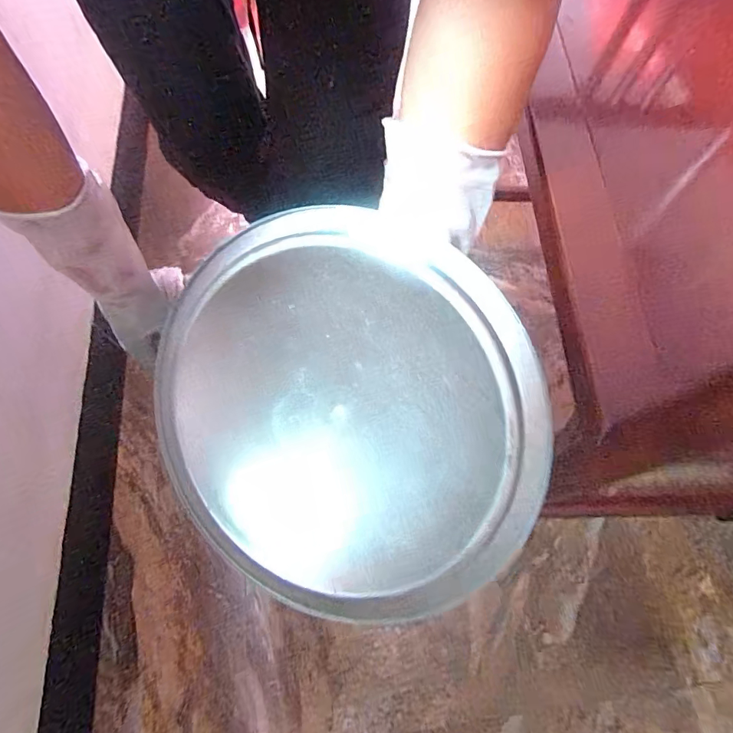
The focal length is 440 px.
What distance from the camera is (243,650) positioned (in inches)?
24.05

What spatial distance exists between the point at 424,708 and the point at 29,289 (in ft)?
2.42

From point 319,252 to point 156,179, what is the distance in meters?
0.84

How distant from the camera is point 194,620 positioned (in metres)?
0.62

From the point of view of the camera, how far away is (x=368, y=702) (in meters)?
0.59

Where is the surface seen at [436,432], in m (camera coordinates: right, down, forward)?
(0.046, 0.043, 0.284)

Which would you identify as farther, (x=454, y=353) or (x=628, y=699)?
(x=628, y=699)

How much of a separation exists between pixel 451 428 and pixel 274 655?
52.8 cm

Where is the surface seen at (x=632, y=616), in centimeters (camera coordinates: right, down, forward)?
(39.1, 36.7, 64.6)

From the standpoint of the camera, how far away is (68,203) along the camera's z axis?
32.6 centimetres

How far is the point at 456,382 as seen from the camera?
0.876ft

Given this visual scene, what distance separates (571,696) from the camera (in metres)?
0.61

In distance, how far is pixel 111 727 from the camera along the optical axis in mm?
575

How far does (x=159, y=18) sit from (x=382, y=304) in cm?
36.3

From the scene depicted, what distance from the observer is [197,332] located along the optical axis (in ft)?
1.01

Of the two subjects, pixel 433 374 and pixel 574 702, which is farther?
pixel 574 702

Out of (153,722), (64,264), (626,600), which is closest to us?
(64,264)

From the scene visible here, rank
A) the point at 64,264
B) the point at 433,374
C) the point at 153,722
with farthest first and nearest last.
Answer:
the point at 153,722
the point at 64,264
the point at 433,374

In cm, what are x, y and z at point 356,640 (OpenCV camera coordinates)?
(-1.3, 39.2, 62.5)

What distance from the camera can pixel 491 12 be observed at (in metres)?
0.23

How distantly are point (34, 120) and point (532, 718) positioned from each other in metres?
0.84

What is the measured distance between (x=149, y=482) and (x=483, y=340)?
0.64 metres

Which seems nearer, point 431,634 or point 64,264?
point 64,264
